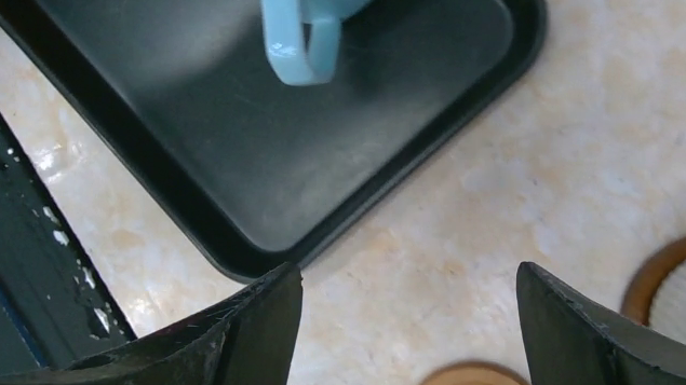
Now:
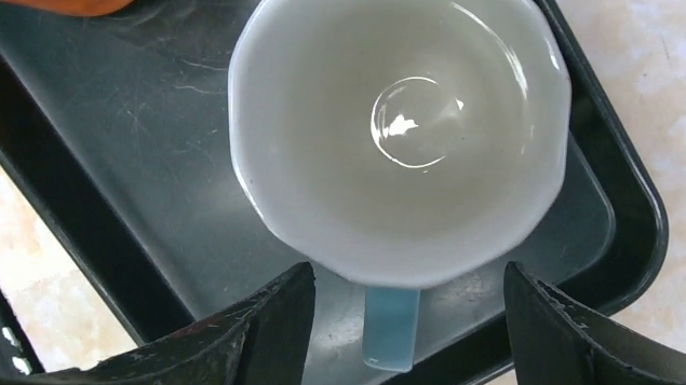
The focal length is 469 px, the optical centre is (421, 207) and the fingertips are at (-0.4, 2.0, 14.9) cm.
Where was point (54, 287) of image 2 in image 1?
[78, 165]
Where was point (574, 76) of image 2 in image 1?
out of view
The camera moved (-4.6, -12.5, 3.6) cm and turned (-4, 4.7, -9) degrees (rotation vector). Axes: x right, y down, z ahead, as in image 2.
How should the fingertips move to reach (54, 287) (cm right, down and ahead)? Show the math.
In image 1: (78, 165)
Lens distortion: small
Corrected for the turn = (78, 165) rotated by (4, -4.7, 9) degrees = (25, 67)
Disparity in y = 67 - 287 = -220 px
Pixels from centre = 67 - 207 = -140 px
Depth = (focal length · move down - pixels from centre · move ahead) / disparity = (469 · (-12.5) - (-140) · 3.6) / (-220) = (-5862.5 - (-504)) / (-220) = -5358.5 / (-220) = 24.4 cm
Right of the camera ≈ -19.4 cm
Down from the camera ≈ 4.2 cm
From the fingertips = (right, down, depth) - fingertips = (-19.4, 4.2, 24.4) - (-0.4, 2.0, 14.9) = (-19.0, 2.2, 9.5) cm
Between the fingers? no
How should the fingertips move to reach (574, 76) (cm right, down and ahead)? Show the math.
In image 1: out of view, so can't triangulate
Depth by eye ≈ 19.5 cm
Right of the camera = (x - centre x) · depth / focal length = (574 - 421) · 19.5 / 469 = 6.4 cm
Down from the camera = (y - centre y) · depth / focal length = (76 - 207) · 19.5 / 469 = -5.4 cm
From the fingertips = (right, down, depth) - fingertips = (6.4, -5.4, 19.5) - (-0.4, 2.0, 14.9) = (6.8, -7.4, 4.6) cm
Between the fingers? no
